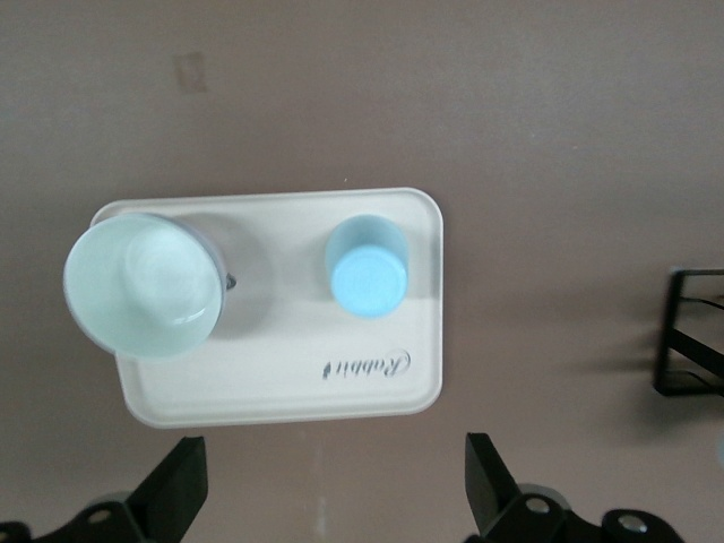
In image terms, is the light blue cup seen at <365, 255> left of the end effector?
No.
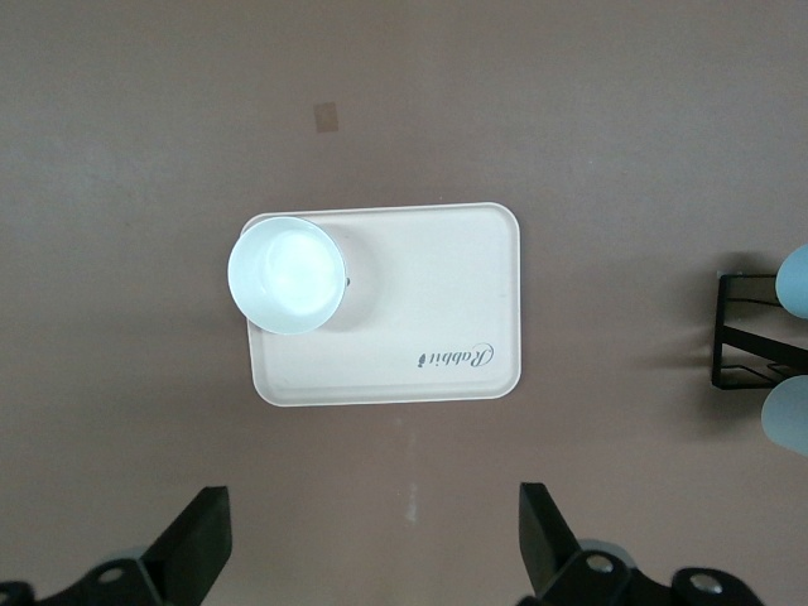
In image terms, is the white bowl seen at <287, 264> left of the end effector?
Yes.
